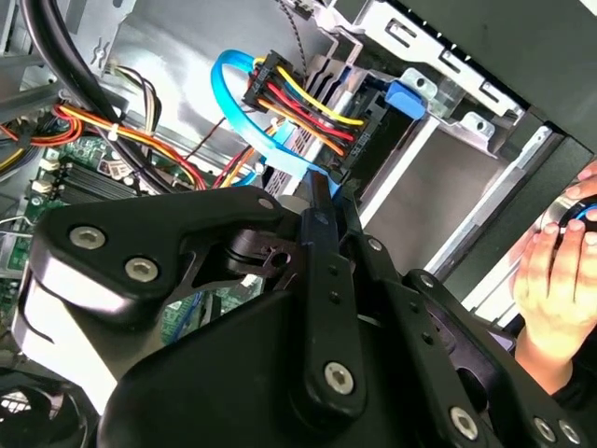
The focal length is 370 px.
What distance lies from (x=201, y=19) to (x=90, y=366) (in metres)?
0.273

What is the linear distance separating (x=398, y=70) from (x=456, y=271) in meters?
0.098

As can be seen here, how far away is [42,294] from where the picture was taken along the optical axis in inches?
2.68

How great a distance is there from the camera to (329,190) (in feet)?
0.468

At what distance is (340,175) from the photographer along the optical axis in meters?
0.165

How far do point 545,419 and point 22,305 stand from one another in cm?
11.2

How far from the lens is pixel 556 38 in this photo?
0.137 meters

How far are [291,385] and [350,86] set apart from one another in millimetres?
143

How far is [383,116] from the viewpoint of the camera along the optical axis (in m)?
0.164

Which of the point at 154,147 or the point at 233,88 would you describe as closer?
the point at 154,147

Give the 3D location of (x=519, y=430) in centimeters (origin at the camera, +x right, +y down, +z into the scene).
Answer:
(4.6, 4.3, 7.6)

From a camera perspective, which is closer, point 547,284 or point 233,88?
point 233,88

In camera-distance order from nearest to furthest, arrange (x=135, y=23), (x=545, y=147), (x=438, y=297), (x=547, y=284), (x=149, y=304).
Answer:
(x=149, y=304) < (x=438, y=297) < (x=545, y=147) < (x=135, y=23) < (x=547, y=284)

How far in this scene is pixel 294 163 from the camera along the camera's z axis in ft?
0.543

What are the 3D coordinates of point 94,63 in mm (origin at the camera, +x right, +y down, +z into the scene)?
(-125, -97, 225)

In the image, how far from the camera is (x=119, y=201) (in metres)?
0.082

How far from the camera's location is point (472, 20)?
131 millimetres
